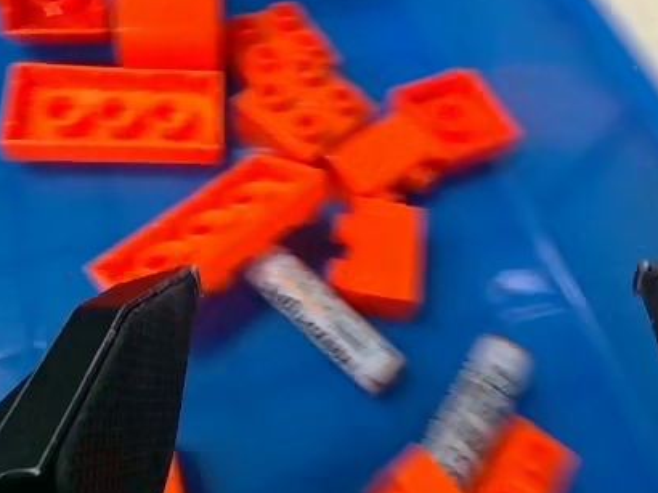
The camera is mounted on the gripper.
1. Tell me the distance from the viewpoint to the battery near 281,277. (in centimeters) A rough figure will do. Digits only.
17
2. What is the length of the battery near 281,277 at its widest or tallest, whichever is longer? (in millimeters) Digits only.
48
